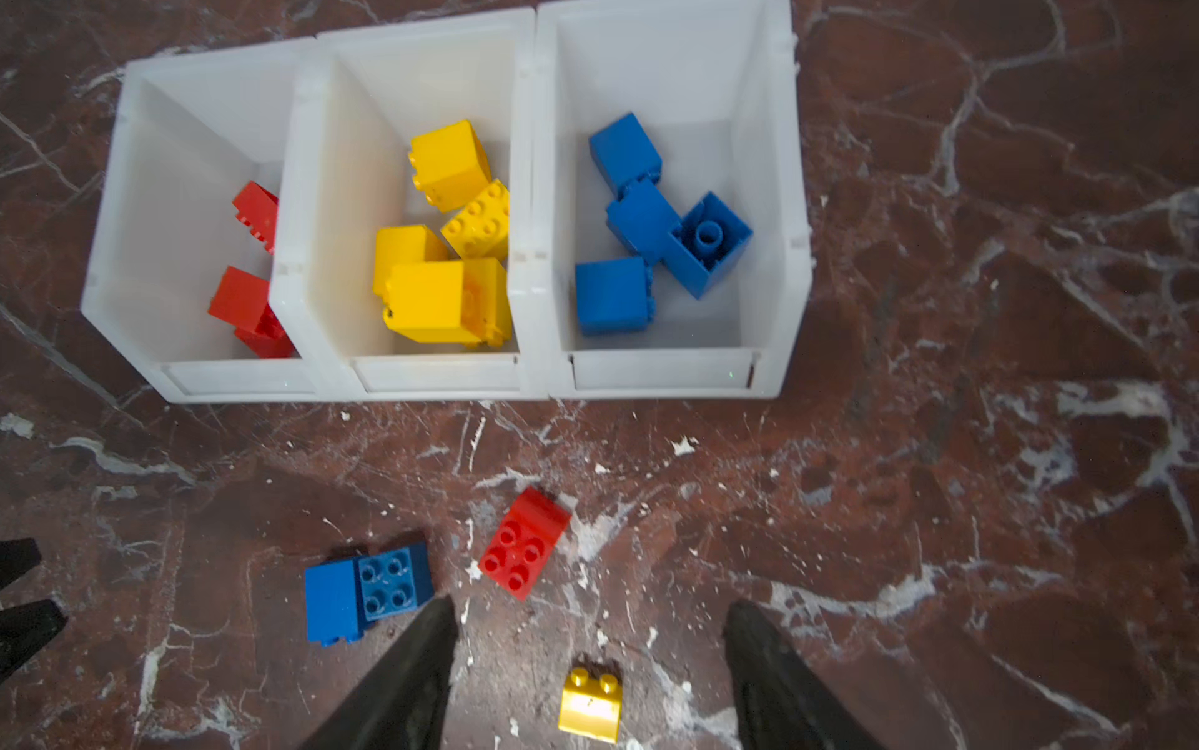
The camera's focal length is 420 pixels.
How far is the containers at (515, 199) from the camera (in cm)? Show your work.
True size ~ 36.3 cm
Opposite edges: (102, 202), (803, 197)
Apparent size = sqrt((803 - 102)**2 + (202 - 197)**2) = 701 px
Distance from the camera = focal length * true size / apparent size = 420 * 36.3 / 701 = 21.7 cm
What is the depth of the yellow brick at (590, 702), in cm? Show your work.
True size ~ 3.2 cm
Opposite edges: (561, 695), (621, 710)
Apparent size = sqrt((621 - 561)**2 + (710 - 695)**2) = 62 px
Distance from the camera = focal length * true size / apparent size = 420 * 3.2 / 62 = 21.7 cm
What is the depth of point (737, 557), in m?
0.24
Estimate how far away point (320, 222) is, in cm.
21.4
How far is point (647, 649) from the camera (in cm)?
23.5
